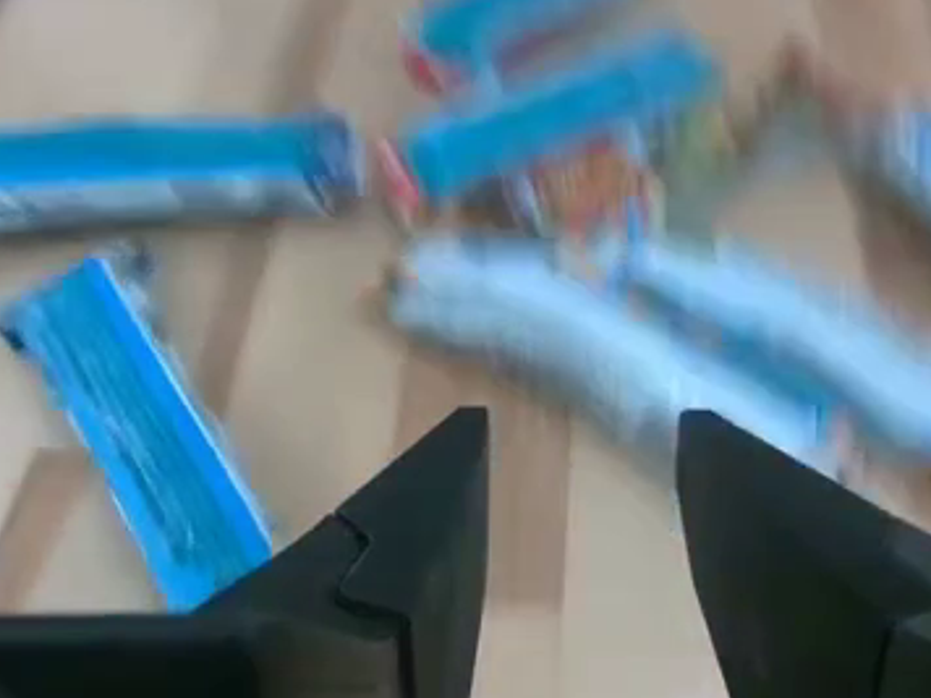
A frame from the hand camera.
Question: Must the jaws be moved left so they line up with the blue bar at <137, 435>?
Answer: yes

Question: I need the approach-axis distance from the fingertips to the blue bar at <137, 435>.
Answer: approximately 7 cm

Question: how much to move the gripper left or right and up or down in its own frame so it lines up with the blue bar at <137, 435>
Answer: left by 10 cm / down by 4 cm

